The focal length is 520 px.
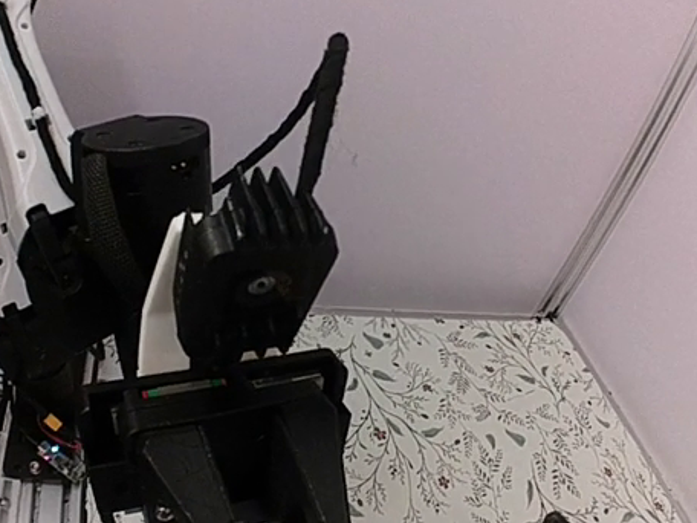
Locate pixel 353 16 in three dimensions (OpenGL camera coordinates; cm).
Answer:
(0.3, 26.9, -52.9)

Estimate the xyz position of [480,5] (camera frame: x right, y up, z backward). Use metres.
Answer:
(0.150, 0.300, -0.544)

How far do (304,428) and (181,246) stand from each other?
0.071m

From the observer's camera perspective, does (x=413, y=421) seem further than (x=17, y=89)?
Yes

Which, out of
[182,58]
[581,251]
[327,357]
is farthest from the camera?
[581,251]

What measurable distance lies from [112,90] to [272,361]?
1.520 ft

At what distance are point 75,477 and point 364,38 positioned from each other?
0.539 m

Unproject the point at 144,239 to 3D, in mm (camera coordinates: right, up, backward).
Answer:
(-82, 9, -199)

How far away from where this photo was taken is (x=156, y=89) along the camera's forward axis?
52.9 centimetres

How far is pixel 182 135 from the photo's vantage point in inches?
7.99

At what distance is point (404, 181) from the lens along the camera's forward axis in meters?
0.676

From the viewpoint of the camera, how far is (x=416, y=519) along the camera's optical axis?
48.3 cm

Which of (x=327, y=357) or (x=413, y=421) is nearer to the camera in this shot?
(x=327, y=357)

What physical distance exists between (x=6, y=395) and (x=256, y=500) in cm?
42.7

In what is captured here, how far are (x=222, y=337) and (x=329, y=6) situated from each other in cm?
48.4

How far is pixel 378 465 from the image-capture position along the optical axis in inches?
20.74

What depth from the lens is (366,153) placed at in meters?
0.641

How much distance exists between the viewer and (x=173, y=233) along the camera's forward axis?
0.134 meters

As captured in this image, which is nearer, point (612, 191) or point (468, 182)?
point (468, 182)

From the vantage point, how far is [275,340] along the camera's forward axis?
0.144 metres

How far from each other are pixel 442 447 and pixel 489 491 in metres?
0.076

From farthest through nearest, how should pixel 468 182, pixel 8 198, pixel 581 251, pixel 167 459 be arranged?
pixel 581 251 > pixel 468 182 > pixel 8 198 > pixel 167 459

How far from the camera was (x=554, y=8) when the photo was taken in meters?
0.560
